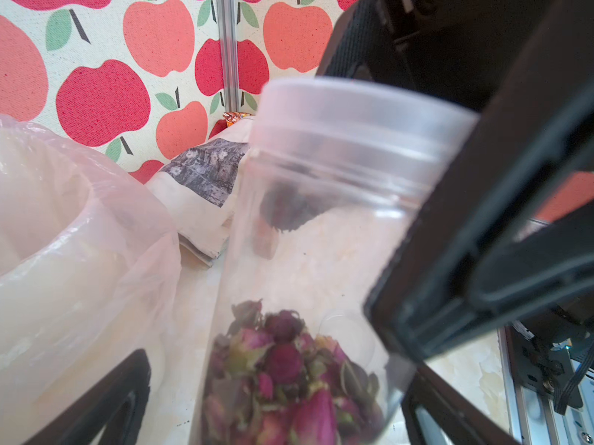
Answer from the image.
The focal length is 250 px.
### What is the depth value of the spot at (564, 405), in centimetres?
In camera coordinates, the spot at (564, 405) has a depth of 35.1 centimetres.

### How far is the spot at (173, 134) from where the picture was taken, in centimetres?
From the lens, the spot at (173, 134) is about 61.9 centimetres away.

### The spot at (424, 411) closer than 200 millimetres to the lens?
Yes

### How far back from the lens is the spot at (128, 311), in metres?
The camera sees the spot at (128, 311) at a depth of 0.148 metres.

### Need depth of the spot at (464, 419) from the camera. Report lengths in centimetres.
In camera coordinates, the spot at (464, 419) has a depth of 6.7 centimetres.

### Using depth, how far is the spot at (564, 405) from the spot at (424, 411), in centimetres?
The spot at (564, 405) and the spot at (424, 411) sit about 42.5 centimetres from each other.

